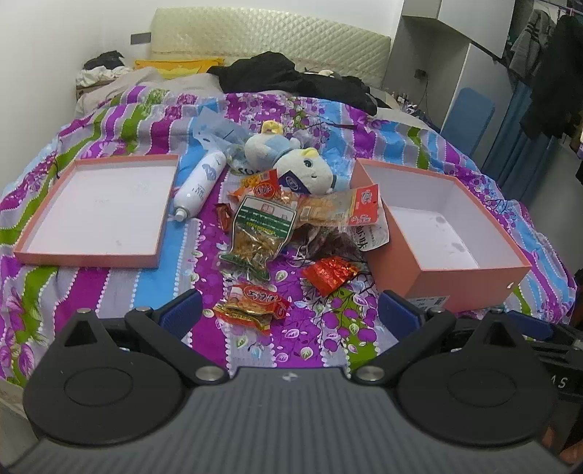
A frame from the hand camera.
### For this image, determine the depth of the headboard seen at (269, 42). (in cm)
It's 163.7 cm away.

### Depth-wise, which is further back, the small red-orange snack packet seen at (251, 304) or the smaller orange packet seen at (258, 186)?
The smaller orange packet sits farther back.

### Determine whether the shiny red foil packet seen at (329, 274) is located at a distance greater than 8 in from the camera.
Yes.

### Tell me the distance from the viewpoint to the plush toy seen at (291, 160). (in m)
0.558 m.

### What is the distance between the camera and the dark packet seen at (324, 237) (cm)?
It's about 45.7 cm away.

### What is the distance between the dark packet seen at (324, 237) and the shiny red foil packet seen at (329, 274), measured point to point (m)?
Close to 0.064 m.

